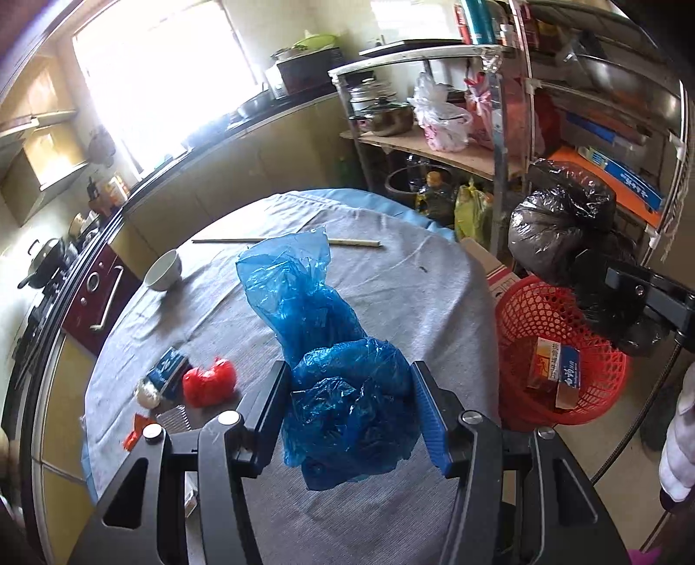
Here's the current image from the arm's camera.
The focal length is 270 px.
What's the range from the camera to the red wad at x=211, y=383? 28.0 cm
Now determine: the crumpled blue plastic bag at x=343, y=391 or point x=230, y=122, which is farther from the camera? point x=230, y=122
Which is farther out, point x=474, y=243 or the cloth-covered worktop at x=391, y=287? point x=474, y=243
